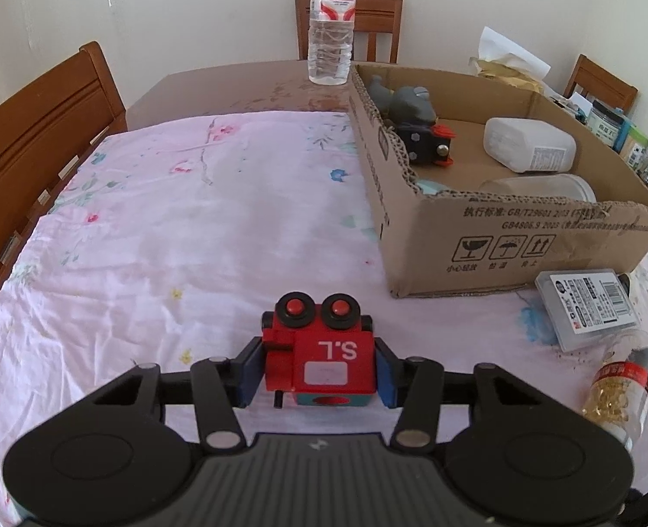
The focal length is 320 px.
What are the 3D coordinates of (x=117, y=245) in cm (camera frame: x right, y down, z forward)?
(-15.5, -1.4, 20.6)

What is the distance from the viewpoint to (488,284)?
0.181m

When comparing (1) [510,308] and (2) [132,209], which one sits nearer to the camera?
(1) [510,308]

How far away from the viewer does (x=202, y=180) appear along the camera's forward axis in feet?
0.842

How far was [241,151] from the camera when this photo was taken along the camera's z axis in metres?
0.287

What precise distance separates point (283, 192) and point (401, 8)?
112.8 centimetres

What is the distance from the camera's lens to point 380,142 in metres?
0.184

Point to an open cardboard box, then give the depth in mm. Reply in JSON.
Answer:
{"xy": [517, 246], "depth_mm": 157}

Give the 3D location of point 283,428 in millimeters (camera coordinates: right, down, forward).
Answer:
(-18, 77, 136)

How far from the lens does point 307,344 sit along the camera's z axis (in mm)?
133

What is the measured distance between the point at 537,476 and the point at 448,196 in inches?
4.42

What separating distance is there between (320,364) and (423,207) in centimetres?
7.9

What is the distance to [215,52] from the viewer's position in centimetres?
101.3

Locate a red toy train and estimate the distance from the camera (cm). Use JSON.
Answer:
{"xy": [322, 354], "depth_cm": 13.0}

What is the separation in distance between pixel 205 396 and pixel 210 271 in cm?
12.6

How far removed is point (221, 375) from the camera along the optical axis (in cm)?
10.0

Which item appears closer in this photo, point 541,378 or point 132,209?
point 541,378

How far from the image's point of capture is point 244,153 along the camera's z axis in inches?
11.27

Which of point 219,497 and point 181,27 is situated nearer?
point 219,497

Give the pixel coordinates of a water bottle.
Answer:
[328,34]
